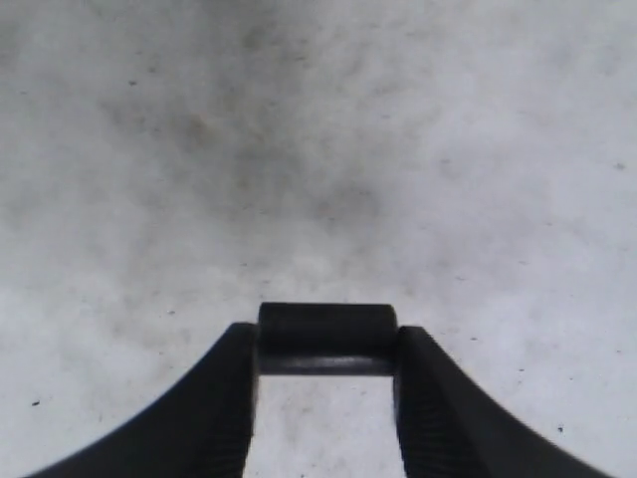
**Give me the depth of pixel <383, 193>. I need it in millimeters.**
162

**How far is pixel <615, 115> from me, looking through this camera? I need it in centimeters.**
15.5

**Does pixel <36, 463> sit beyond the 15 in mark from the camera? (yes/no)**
no

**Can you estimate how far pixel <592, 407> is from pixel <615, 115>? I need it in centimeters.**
11.9

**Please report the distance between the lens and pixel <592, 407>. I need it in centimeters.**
20.0

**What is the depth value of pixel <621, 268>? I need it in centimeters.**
17.7

